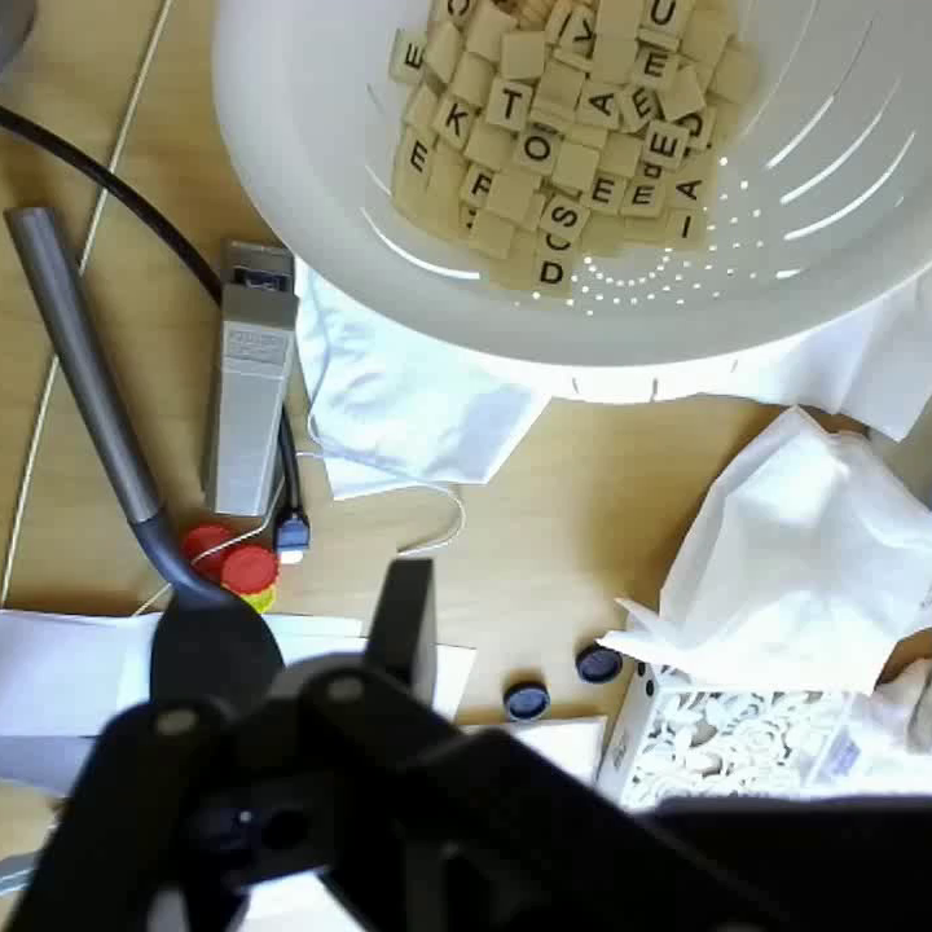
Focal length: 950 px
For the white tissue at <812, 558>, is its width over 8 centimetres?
yes
